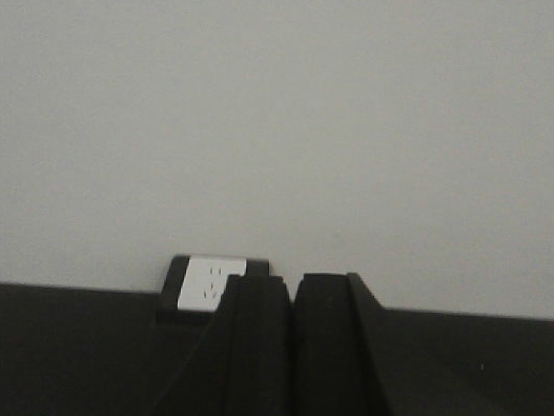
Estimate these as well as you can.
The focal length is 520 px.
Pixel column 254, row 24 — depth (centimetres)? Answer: Roughly 72cm
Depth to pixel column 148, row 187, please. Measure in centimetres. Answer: Roughly 80cm
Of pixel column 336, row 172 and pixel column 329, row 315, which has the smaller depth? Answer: Pixel column 329, row 315
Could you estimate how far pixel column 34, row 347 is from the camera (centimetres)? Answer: Roughly 71cm
